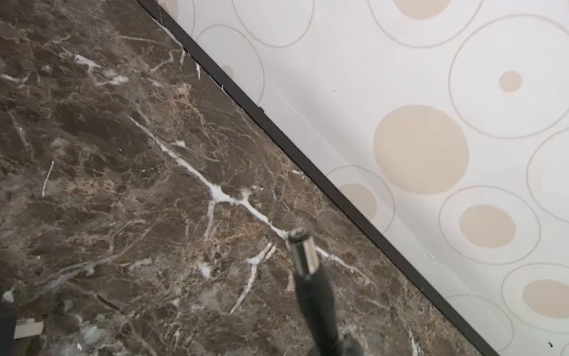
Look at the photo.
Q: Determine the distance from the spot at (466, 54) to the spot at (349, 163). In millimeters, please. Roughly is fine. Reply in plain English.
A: The direct distance between the spot at (466, 54) and the spot at (349, 163) works out to 176 millimetres.
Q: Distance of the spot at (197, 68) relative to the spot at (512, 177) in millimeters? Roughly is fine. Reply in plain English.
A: The Euclidean distance from the spot at (512, 177) to the spot at (197, 68) measures 348 millimetres.
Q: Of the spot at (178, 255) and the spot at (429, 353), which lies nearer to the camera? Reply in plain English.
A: Of the spot at (178, 255) and the spot at (429, 353), the one in front from the camera's view is the spot at (178, 255).
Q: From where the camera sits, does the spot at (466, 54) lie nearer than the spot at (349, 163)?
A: Yes
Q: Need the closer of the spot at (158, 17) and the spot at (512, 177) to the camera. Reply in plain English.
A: Between the spot at (158, 17) and the spot at (512, 177), the lens is nearest to the spot at (512, 177).
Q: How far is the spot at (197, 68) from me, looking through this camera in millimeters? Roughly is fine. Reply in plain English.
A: Relative to the camera, the spot at (197, 68) sits at a depth of 383 millimetres.
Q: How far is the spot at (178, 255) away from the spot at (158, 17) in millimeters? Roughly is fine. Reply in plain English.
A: The straight-line distance between the spot at (178, 255) and the spot at (158, 17) is 261 millimetres.
